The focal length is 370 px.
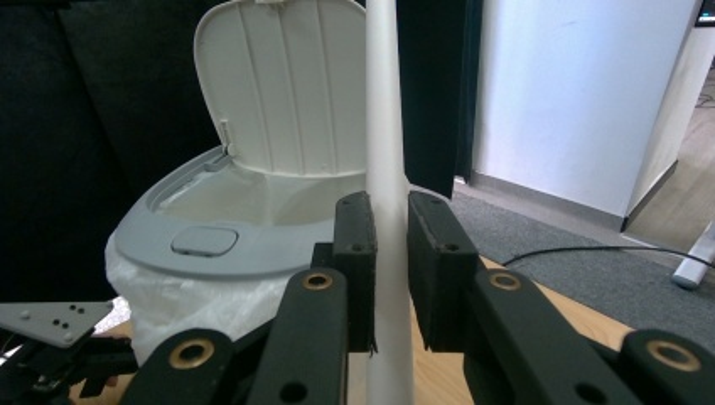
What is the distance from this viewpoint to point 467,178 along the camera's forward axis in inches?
79.62

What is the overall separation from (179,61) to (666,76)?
1.594 m

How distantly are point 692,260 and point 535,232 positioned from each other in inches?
20.57

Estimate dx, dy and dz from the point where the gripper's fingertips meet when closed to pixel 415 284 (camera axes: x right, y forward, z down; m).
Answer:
(0.006, -0.021, 0.014)

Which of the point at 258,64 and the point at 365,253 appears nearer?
the point at 365,253

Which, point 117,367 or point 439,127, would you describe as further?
point 439,127

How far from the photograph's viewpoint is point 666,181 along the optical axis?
1.859 meters

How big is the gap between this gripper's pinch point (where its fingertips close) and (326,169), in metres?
0.232

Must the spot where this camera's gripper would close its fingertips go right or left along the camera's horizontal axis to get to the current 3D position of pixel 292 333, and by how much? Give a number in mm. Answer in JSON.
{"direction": "left", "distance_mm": 19}

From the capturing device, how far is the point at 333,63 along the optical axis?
0.949ft

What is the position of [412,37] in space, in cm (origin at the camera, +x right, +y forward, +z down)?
(20.3, 133.9, -60.1)

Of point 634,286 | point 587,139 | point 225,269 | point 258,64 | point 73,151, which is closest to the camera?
point 225,269

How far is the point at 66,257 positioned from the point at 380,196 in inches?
49.90

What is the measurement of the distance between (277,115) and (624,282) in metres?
1.461

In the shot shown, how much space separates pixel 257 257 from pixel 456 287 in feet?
0.474

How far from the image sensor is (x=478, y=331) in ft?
0.233

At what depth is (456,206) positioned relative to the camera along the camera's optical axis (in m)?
1.847

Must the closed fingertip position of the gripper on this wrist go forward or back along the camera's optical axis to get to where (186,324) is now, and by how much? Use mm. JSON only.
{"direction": "forward", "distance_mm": 83}

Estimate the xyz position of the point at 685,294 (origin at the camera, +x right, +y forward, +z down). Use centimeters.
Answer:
(111.0, 123.0, 31.2)

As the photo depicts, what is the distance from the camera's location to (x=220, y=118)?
340 mm

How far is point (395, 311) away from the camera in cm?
9.2

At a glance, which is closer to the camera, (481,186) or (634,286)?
(634,286)

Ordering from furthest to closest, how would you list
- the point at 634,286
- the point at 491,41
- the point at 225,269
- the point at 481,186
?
the point at 481,186
the point at 491,41
the point at 634,286
the point at 225,269

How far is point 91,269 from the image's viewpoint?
110.1 centimetres

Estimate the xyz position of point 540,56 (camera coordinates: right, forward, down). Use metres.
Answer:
(0.766, 1.521, -0.607)

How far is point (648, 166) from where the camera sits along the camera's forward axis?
4.906 feet

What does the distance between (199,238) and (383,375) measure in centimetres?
16.2
